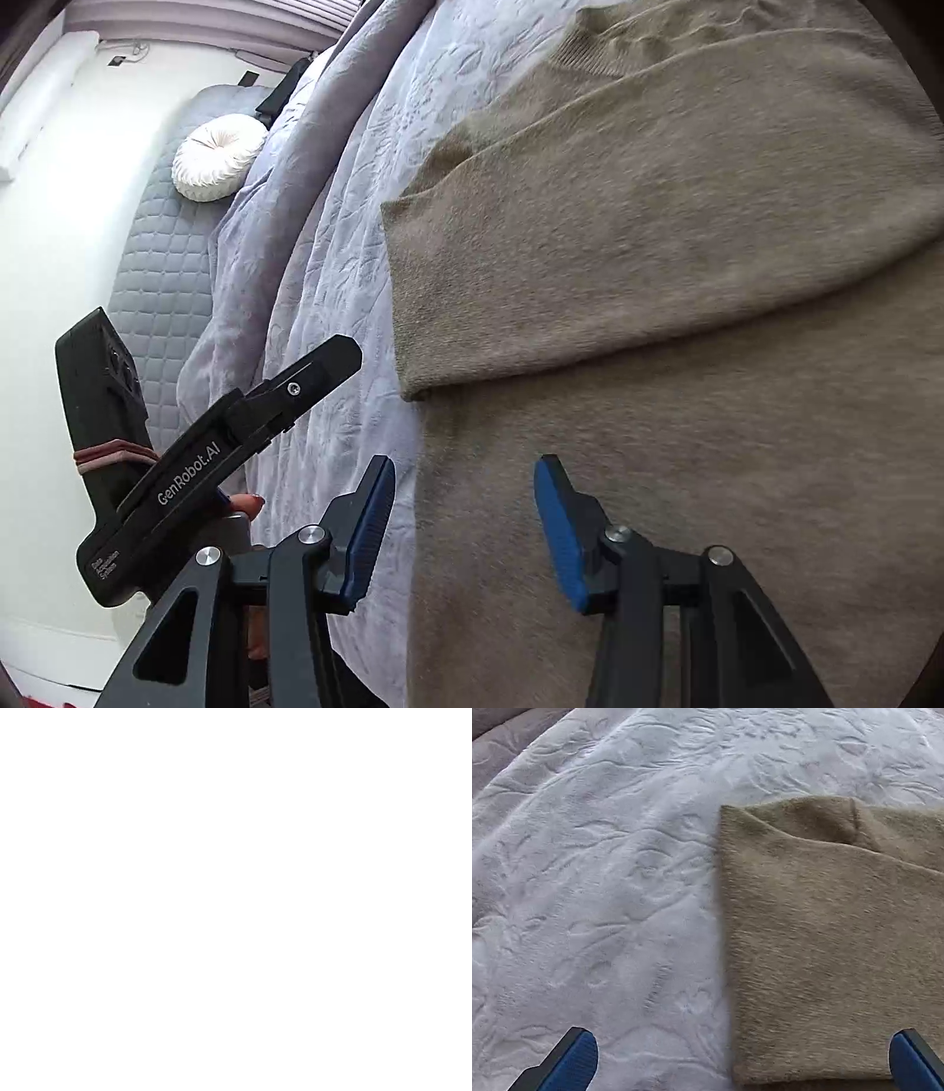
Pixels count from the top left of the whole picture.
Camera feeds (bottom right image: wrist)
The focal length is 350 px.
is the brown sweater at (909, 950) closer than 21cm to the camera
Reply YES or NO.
YES.
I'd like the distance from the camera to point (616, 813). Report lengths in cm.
20.4cm.
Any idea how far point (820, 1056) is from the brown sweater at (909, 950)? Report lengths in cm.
7.6cm.
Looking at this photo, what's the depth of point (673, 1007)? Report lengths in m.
0.152m.
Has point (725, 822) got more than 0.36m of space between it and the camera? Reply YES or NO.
NO.
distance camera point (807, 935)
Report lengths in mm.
165mm.
